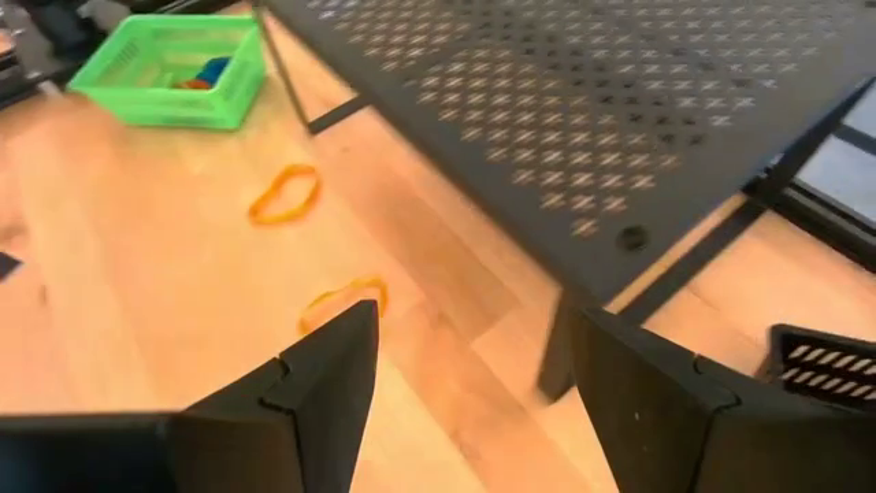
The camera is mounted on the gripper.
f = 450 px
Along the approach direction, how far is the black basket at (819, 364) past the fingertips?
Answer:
107mm.
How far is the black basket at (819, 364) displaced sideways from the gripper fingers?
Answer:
Right by 198mm.
